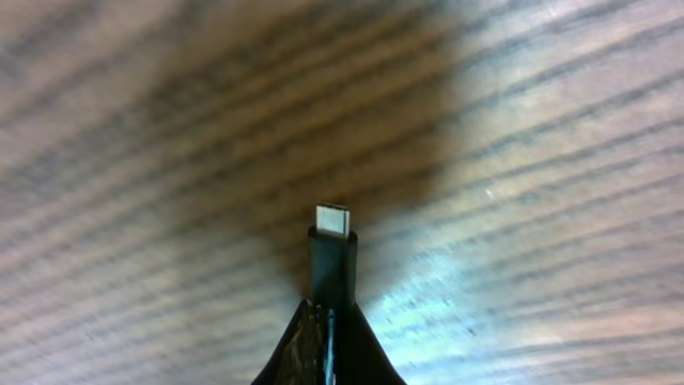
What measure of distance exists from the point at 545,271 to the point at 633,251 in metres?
0.021

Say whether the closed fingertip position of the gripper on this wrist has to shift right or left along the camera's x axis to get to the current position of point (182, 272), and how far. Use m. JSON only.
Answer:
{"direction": "left", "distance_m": 0.042}

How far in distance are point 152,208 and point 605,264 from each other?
0.116 meters

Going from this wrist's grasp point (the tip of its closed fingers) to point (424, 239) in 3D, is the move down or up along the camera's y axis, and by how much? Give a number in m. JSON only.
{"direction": "up", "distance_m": 0.023}

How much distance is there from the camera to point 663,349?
98mm

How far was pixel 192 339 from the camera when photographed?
0.103 m

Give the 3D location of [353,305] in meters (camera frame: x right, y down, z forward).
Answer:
(0.004, 0.029, 0.088)

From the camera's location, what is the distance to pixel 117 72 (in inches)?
2.92

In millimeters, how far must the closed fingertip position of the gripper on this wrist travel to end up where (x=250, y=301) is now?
25

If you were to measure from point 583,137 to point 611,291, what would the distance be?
1.79 inches

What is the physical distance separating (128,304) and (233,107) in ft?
0.219

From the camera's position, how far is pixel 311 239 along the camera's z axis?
0.085 m

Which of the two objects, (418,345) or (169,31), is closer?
(169,31)

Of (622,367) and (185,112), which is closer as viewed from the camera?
(185,112)

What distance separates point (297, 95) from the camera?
75 millimetres

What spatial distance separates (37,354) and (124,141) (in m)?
0.081

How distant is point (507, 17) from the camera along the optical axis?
0.067 meters

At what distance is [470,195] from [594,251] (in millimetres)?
37

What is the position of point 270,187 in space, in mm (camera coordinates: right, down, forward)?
(-16, -1, 83)

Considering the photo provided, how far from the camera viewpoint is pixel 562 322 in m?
0.096

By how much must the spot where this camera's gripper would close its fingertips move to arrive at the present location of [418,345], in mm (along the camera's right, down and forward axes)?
(23, 10, 6)

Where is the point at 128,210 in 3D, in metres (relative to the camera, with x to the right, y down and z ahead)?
(-0.053, 0.005, 0.087)

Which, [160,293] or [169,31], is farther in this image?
[160,293]

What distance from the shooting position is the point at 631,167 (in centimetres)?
7.8

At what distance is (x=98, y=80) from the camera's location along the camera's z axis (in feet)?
0.246
